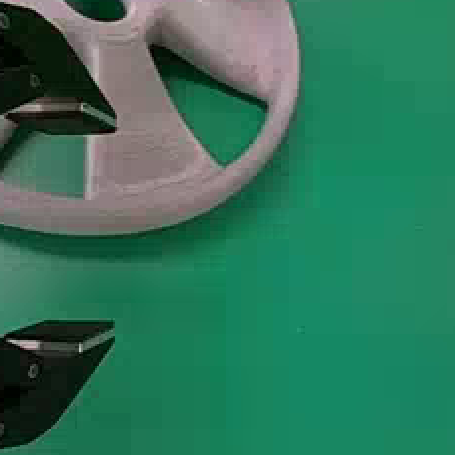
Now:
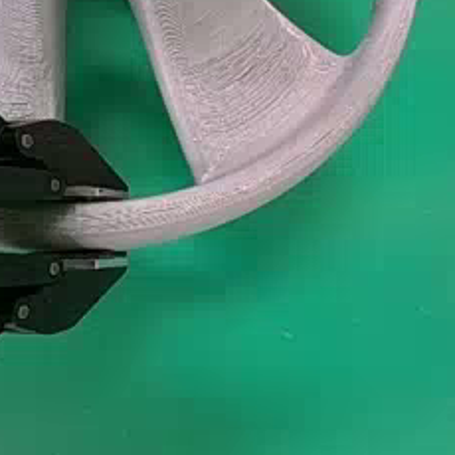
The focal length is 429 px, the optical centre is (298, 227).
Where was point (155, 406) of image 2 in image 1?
[186, 387]
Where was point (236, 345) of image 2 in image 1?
[254, 338]
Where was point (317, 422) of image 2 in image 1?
[329, 412]
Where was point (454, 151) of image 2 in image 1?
[439, 177]
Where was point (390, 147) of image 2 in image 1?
[381, 173]
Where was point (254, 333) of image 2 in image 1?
[269, 328]
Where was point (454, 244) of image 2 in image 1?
[446, 257]
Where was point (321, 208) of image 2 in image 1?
[323, 224]
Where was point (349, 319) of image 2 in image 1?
[353, 320]
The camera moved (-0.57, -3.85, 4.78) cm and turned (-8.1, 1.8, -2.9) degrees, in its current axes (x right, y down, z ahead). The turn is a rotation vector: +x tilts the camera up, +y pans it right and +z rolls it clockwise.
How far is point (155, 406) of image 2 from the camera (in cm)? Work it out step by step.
Match in image 1: (186, 387)
Lens distortion: small
Corrected for the turn = (186, 387) rotated by (8.1, -1.8, 2.9) degrees = (170, 316)
Disparity in y = 316 − 406 = -90 px
Pixels from centre = 316 − 227 = 89 px
Depth = (focal length × move down − pixels from centre × move ahead) / disparity = (429 × (-3.85) − 89 × 4.78) / (-90) = (-1651.65 − 425.42) / (-90) = -2077.07 / (-90) = 23.1 cm
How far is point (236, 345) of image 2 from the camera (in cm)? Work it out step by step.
Match in image 1: (254, 338)
Lens distortion: small
Corrected for the turn = (254, 338) rotated by (8.1, -1.8, 2.9) degrees = (238, 273)
Disparity in y = 273 − 345 = -72 px
Pixels from centre = 273 − 227 = 46 px
Depth = (focal length × move down − pixels from centre × move ahead) / disparity = (429 × (-3.85) − 46 × 4.78) / (-72) = (-1651.65 − 219.88) / (-72) = -1871.53 / (-72) = 26.0 cm
